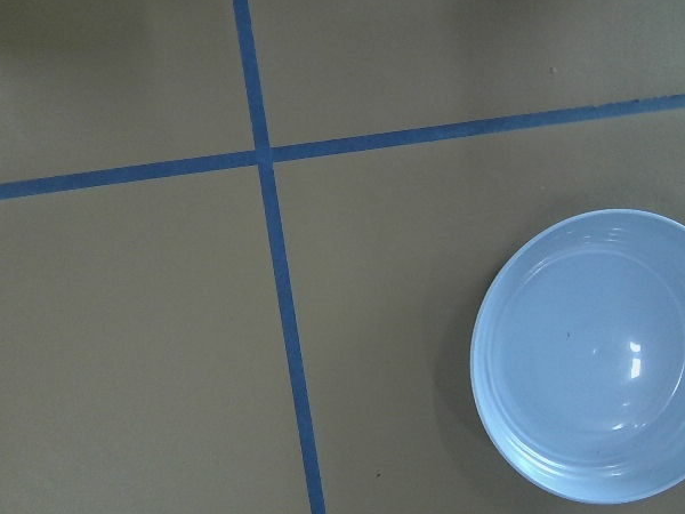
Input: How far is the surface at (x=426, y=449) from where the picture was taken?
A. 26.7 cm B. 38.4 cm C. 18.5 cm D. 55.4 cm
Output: B.
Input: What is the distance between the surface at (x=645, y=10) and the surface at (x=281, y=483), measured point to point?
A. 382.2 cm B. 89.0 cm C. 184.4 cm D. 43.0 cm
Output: D.
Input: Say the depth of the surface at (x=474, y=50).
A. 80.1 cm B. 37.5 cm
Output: B.
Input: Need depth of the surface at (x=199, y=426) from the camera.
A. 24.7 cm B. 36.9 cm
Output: B.
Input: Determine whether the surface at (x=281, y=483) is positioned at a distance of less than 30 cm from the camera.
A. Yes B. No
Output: B.
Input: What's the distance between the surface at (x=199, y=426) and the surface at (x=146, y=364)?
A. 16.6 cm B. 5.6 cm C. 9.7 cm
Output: B.
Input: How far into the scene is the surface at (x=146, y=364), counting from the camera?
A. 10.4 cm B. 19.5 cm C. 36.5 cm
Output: C.
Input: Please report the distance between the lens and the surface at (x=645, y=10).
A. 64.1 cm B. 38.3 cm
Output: B.
